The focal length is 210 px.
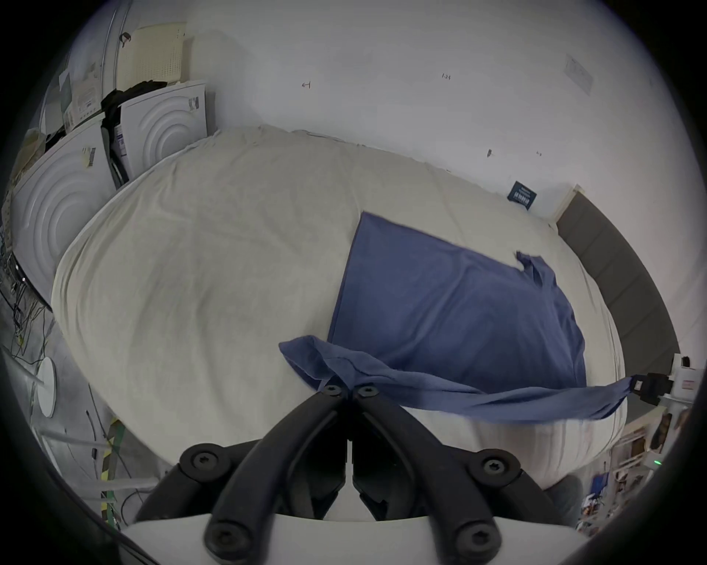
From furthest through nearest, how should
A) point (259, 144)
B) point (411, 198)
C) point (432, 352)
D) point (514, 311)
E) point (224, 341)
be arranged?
point (259, 144)
point (411, 198)
point (514, 311)
point (432, 352)
point (224, 341)

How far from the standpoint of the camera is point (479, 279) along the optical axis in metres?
0.365

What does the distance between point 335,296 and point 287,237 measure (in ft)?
0.458

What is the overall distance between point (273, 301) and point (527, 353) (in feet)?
1.434

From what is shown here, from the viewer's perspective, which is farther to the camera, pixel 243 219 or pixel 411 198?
pixel 411 198

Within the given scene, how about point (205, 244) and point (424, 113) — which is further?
point (424, 113)

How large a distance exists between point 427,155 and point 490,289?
842 mm

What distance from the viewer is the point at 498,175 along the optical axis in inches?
33.19

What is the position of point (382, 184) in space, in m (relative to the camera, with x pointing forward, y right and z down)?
(0.536, 0.078, -0.274)

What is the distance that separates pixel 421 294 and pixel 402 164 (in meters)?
0.628

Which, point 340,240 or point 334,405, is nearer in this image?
point 334,405

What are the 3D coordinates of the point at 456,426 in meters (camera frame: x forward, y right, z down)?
(0.206, 0.130, 0.182)

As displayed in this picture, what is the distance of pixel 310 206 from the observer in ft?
1.319

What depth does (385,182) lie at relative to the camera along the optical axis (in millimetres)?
550

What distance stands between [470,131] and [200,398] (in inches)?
49.58

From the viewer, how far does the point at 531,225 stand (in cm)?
68.9

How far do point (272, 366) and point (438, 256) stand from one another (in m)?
0.334

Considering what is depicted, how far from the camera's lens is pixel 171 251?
273 millimetres

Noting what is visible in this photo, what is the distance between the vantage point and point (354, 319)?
0.269 meters

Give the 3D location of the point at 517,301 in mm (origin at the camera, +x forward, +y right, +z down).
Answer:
(351, 342, 38)

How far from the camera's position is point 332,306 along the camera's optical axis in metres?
0.276

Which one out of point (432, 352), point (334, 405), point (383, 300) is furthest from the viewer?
point (383, 300)

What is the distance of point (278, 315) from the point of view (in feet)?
0.830
